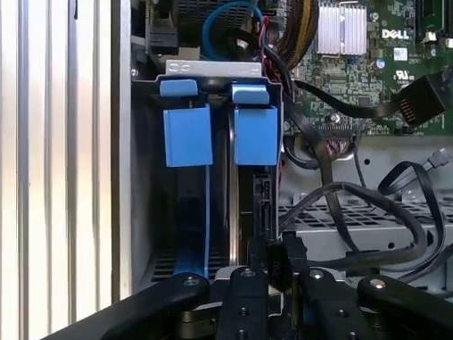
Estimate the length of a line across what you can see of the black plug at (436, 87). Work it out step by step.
Actual size ~ 3.1 cm
Edge pixels: (429, 74), (447, 109)
Size in the image = sqrt((447 - 429)**2 + (109 - 74)**2) = 39 px
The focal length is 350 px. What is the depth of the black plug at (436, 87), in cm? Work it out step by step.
Depth = focal length * actual size / size in the image = 350 * 3.1 / 39 = 27.8 cm
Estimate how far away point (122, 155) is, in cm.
14.6
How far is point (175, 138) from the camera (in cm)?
15.9
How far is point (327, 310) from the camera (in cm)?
8.8
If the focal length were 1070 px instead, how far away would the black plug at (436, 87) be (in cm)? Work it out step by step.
Depth = focal length * actual size / size in the image = 1070 * 3.1 / 39 = 85.1 cm
